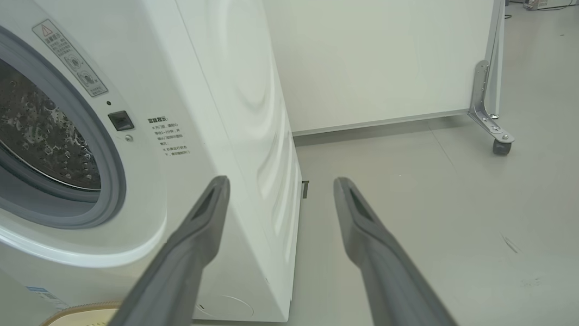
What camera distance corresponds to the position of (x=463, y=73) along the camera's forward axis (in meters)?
0.777

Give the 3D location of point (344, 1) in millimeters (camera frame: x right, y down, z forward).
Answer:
(135, -405, 670)

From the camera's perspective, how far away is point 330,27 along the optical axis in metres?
0.704

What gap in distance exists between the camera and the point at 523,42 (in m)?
1.362

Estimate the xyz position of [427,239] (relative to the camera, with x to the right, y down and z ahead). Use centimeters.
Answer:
(29.1, 16.3, 59.5)

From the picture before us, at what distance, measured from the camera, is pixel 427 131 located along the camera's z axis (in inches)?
35.73

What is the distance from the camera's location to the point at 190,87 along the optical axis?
0.233 meters

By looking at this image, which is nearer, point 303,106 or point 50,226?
point 50,226

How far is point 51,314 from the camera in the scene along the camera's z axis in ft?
1.904

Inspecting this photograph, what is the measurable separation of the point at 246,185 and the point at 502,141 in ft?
2.401

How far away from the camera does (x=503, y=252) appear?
1.774ft

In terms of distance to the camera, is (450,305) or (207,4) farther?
(450,305)

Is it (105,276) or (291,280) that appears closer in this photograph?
(105,276)

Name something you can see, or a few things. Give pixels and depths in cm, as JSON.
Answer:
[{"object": "white partition", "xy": [374, 46], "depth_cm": 73.3}, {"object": "castor", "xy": [500, 146], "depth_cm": 74.5}]

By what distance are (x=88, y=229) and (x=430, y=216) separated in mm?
678

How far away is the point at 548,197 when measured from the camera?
62.0cm

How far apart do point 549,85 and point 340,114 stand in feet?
2.652

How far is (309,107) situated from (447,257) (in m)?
0.522
